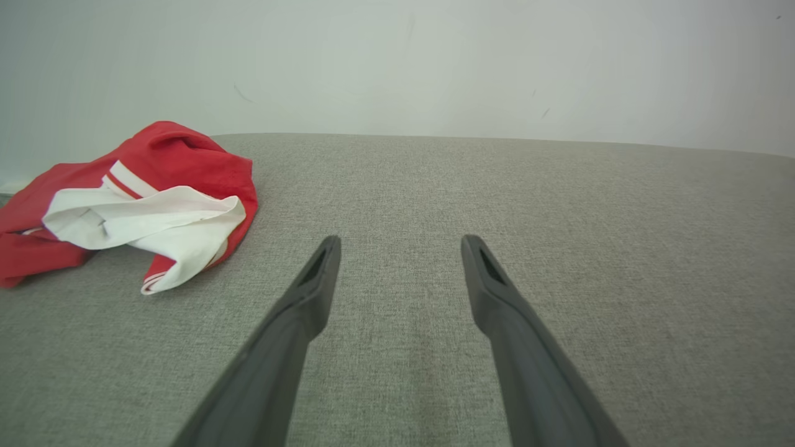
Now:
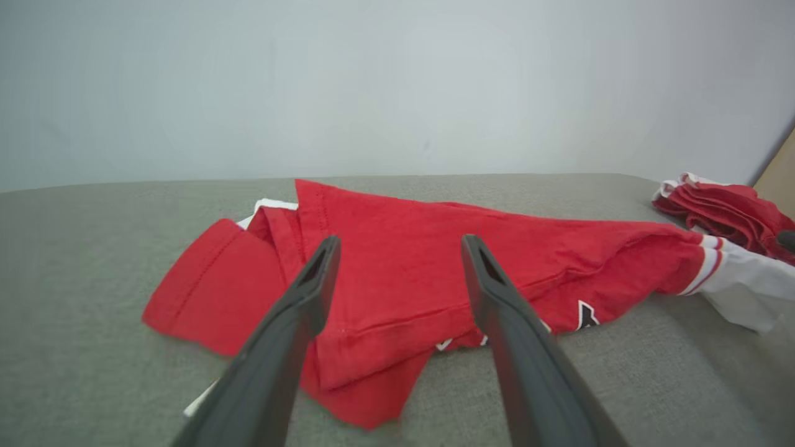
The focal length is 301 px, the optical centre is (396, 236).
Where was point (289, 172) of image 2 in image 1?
[412, 133]
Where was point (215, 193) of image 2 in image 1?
[366, 139]
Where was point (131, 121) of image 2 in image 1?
[292, 84]
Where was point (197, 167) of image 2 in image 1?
[338, 126]
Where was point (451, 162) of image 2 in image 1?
[572, 131]
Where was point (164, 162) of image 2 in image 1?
[313, 120]
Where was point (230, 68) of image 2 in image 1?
[374, 36]
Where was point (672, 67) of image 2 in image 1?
out of view
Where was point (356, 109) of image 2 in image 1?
[481, 73]
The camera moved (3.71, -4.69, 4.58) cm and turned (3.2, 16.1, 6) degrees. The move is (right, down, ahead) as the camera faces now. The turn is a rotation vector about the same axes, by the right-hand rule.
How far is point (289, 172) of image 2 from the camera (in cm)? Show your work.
Same point in image 1: (412, 133)
Lens distortion: small
Corrected for the turn = (412, 133) rotated by (-3.2, -16.1, -6) degrees = (317, 152)
Disparity in x = 317 − 289 = 28 px
Pixels from centre = 317 − 396 = -79 px
Depth = (focal length × move right − pixels from centre × move ahead) ÷ disparity = (301 × 3.71 − (-79) × 4.58) ÷ 28 = (1116.71 − (-361.82)) ÷ 28 = 1478.53 ÷ 28 = 52.8 cm
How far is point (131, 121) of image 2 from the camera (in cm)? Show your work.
Same point in image 1: (292, 84)
Lens distortion: too large to triangulate
Depth ≈ 41.7 cm
